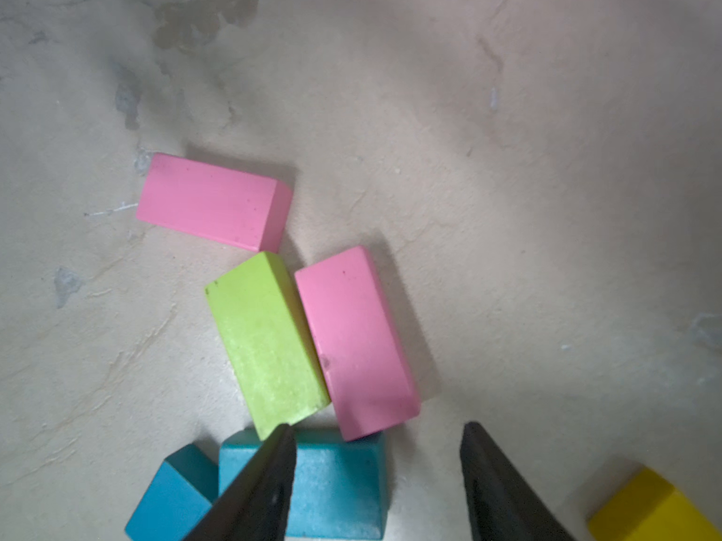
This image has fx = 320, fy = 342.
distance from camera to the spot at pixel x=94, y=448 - 15 centimetres
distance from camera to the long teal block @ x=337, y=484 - 11 centimetres
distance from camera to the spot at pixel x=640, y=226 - 11 centimetres
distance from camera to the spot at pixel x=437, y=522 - 12 centimetres
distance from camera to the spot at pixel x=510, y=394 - 12 centimetres
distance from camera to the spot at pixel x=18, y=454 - 16 centimetres
